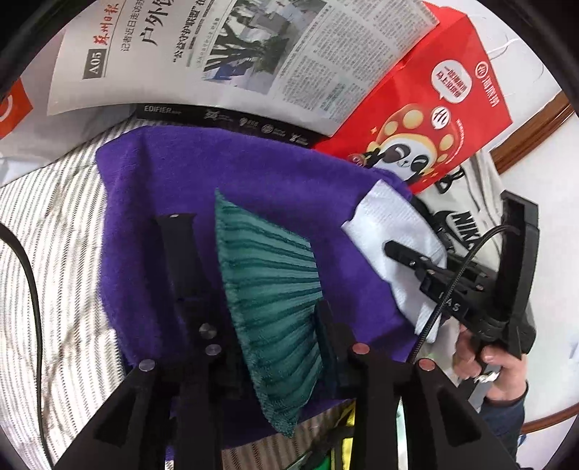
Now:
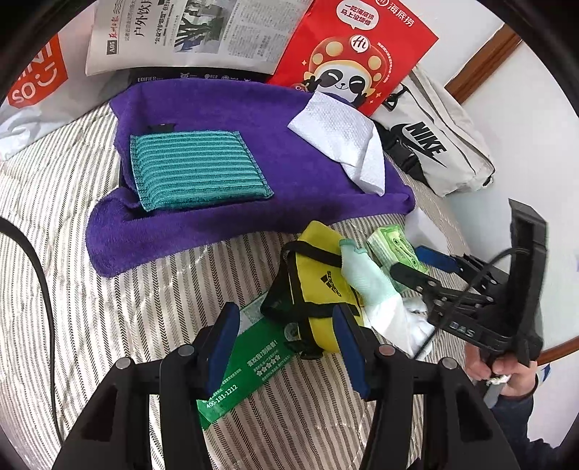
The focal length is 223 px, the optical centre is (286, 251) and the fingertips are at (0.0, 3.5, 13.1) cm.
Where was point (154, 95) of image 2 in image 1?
[163, 155]
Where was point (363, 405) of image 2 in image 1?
out of view
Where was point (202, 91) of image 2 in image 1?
[236, 156]
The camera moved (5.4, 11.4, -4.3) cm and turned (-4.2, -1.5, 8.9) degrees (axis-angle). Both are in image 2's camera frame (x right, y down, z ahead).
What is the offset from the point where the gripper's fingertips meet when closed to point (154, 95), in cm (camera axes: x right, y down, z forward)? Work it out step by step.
Same point in image 1: (163, 155)
Lens distortion: too large to triangulate
Depth by eye ≈ 17.6 cm
Right of the camera ≈ -15.3 cm
Down from the camera ≈ -18.1 cm
Offset = (right, down, depth) - fingertips = (-15.3, -18.1, 17.6) - (0.0, 3.5, 13.1) = (-15.3, -21.6, 4.5) cm
Between the fingers? no
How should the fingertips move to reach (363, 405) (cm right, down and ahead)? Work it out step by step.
Same point in image 1: out of view, so can't triangulate
Depth by eye ≈ 16.1 cm
Right of the camera ≈ 7.2 cm
Down from the camera ≈ 14.3 cm
Offset = (right, down, depth) - fingertips = (7.2, 14.3, 16.1) - (0.0, 3.5, 13.1) = (7.2, 10.8, 3.0) cm
Between the fingers? no
